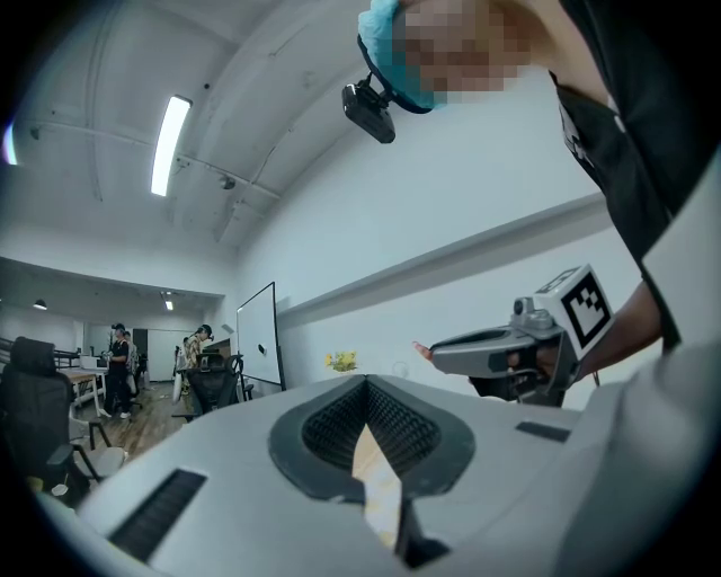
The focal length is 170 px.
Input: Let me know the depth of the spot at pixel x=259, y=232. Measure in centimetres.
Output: Around 223.6 cm.
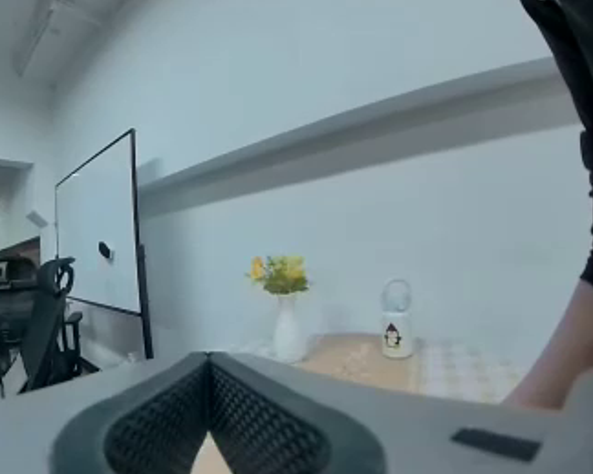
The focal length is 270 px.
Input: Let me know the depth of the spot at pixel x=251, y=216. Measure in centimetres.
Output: Around 119.6 cm.
